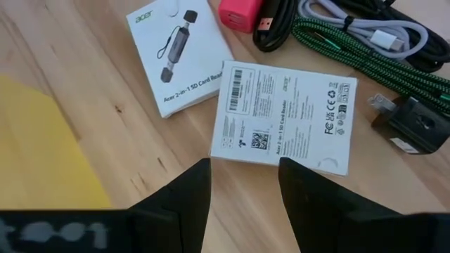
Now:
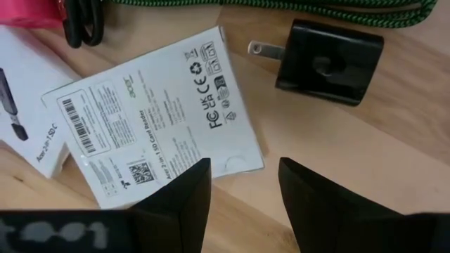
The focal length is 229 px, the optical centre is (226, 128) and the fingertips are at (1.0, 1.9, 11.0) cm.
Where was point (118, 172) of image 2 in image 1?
[242, 132]
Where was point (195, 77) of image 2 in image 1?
[329, 98]
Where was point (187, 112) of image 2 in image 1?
[314, 116]
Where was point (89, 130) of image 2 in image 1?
[241, 95]
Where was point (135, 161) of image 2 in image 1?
[260, 131]
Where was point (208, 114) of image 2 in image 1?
[327, 123]
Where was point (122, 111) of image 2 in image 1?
[272, 94]
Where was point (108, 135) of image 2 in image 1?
[253, 105]
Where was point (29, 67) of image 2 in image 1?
[210, 41]
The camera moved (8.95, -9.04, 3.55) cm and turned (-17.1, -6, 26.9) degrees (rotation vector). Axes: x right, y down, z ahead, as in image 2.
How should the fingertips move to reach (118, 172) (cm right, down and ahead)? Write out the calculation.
In image 1: (242, 132)
Lens distortion: small
With the camera's turn undone = (242, 132) rotated by (17.1, 6, -26.9) degrees = (251, 50)
Disparity in x = 251 - 118 = 133 px
Pixels from centre = 251 - 226 = 25 px
Depth = (focal length * move right - pixels from centre * move ahead) / disparity = (229 * 8.95 - 25 * 3.55) / 133 = (2049.55 - 88.75) / 133 = 1960.8 / 133 = 14.7 cm
Right of the camera = (x - centre x) * depth / focal length = (118 - 226) * 14.7 / 229 = -6.9 cm
Down from the camera = (y - centre y) * depth / focal length = (172 - 128) * 14.7 / 229 = 2.8 cm
Offset = (right, down, depth) - fingertips = (-6.9, 2.8, 14.7) - (1.0, 1.9, 11.0) = (-7.9, 0.9, 3.7) cm
Between the fingers? no
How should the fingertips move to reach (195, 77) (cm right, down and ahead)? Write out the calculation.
In image 1: (329, 98)
Lens distortion: small
With the camera's turn undone = (329, 98) rotated by (17.1, 6, -26.9) degrees = (327, -38)
Disparity in x = 327 - 195 = 132 px
Pixels from centre = 327 - 226 = 101 px
Depth = (focal length * move right - pixels from centre * move ahead) / disparity = (229 * 8.95 - 101 * 3.55) / 132 = (2049.55 - 358.55) / 132 = 1691 / 132 = 12.8 cm
Right of the camera = (x - centre x) * depth / focal length = (195 - 226) * 12.8 / 229 = -1.7 cm
Down from the camera = (y - centre y) * depth / focal length = (77 - 128) * 12.8 / 229 = -2.9 cm
Offset = (right, down, depth) - fingertips = (-1.7, -2.9, 12.8) - (1.0, 1.9, 11.0) = (-2.7, -4.8, 1.8) cm
Between the fingers? no
